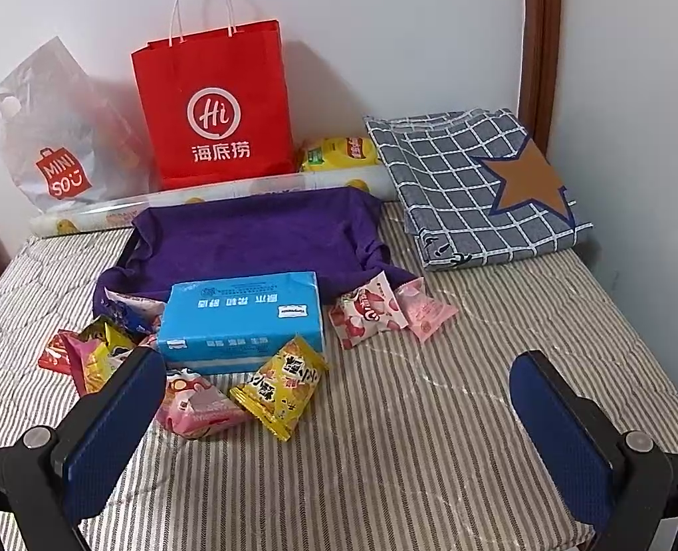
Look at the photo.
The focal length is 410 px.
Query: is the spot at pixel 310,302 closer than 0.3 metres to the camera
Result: nope
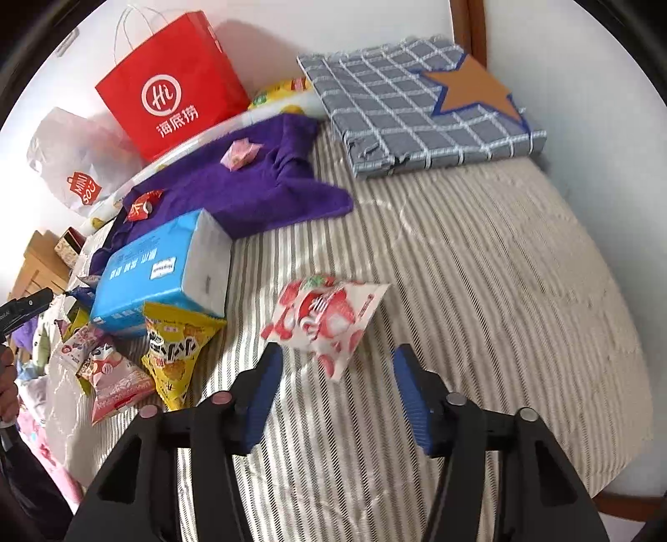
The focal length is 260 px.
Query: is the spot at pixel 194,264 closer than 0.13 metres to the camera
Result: nope
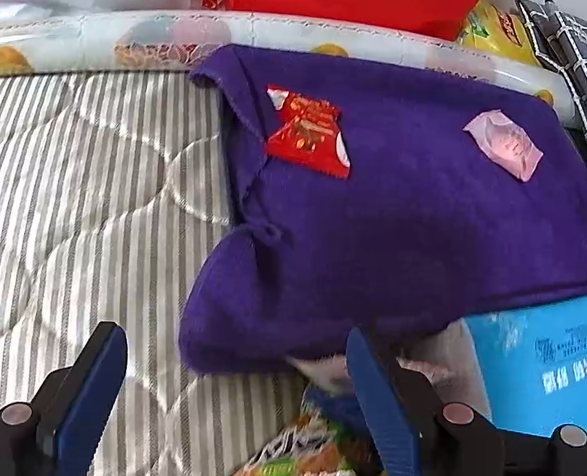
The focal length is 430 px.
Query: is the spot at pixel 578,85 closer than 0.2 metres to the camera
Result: nope
